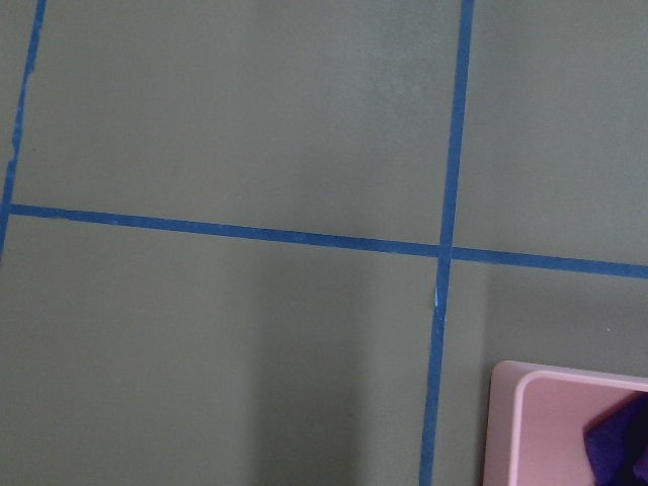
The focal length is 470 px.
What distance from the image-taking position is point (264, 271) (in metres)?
0.399

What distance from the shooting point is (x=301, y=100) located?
0.409 metres

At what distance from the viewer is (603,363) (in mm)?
359

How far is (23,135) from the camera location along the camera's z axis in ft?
1.451

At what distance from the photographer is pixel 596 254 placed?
1.204 ft

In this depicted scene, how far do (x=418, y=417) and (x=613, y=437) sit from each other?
14.0cm

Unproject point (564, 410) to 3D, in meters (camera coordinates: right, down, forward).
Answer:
(0.182, 0.129, 0.355)

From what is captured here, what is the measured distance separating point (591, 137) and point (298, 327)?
0.284m

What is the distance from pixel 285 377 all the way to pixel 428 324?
0.126 metres

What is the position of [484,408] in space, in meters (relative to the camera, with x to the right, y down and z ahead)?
(0.125, 0.131, 0.367)

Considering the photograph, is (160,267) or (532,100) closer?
(532,100)

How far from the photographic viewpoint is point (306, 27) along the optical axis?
1.362 ft

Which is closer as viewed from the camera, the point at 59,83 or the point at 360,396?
the point at 360,396

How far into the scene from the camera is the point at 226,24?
42.6 centimetres

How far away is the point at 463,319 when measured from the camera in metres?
0.375

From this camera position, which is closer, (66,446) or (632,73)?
(632,73)

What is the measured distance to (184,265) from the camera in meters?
0.409

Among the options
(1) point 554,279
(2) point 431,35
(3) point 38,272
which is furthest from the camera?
(3) point 38,272

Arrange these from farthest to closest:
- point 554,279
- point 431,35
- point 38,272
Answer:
point 38,272, point 431,35, point 554,279

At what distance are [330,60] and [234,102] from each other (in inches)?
3.65

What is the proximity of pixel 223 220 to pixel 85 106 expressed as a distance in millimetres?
174

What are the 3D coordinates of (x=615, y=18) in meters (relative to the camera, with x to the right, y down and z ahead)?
(0.237, -0.183, 0.381)

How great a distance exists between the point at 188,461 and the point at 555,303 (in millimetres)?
326
